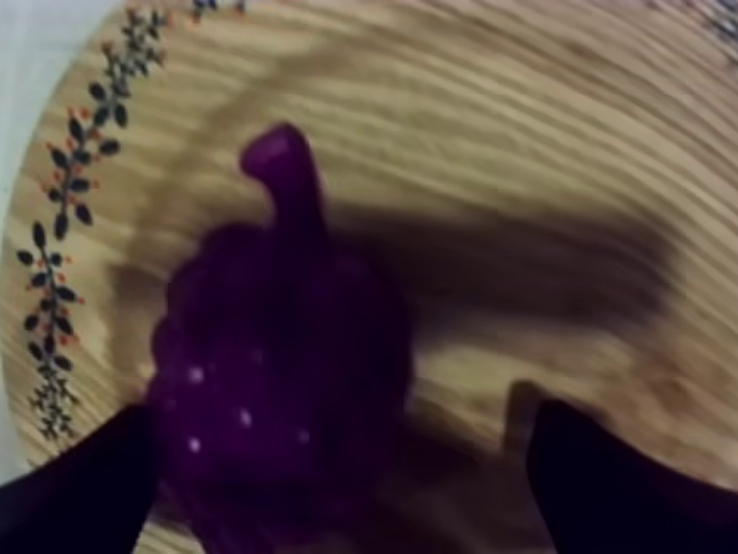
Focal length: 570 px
### Find the depth of the round wooden board at (547,177).
160 millimeters

### Work out how far the round wooden board at (547,177) is from point (704,305).
66 millimeters

### I want to know how far point (698,227) is from the camera.
154 millimeters

### the depth at point (123,108)?
170 millimeters

### what is distance of point (394,239) to the camera
170 millimeters

